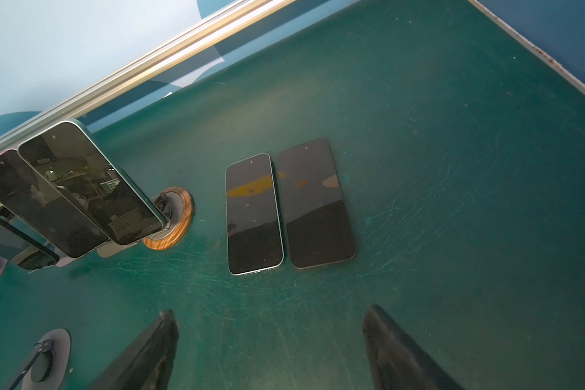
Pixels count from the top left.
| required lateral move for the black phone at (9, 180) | left |
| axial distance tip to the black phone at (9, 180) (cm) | 19.1 |
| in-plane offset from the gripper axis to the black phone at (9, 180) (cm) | 30.3 to the left and 2.9 down |
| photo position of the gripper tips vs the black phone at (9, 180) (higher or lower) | lower |
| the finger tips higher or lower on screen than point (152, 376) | higher |
